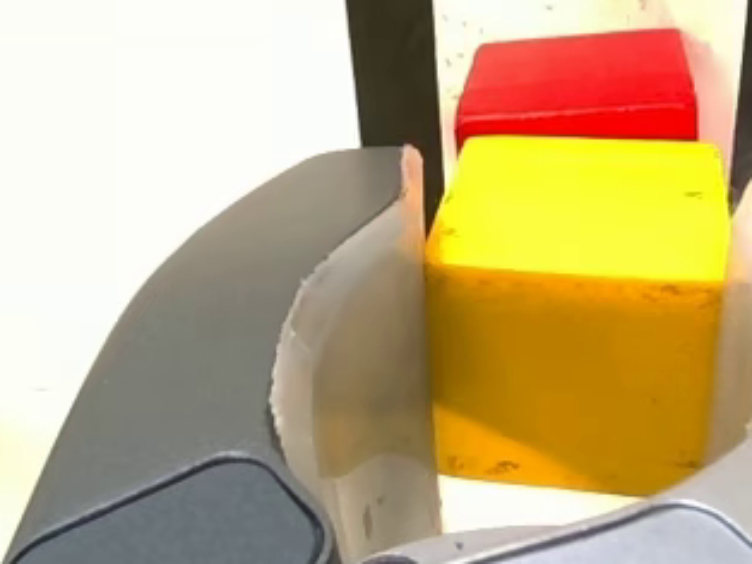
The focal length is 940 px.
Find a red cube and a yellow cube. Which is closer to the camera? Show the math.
Red cube: pixel (582, 90), depth ≈ 16.4 cm
Yellow cube: pixel (577, 306), depth ≈ 11.6 cm
Compare the depths: 11.6 < 16.4
Closer to the camera: yellow cube
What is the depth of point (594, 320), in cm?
11.6
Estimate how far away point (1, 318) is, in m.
0.252
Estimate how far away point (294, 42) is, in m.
0.200
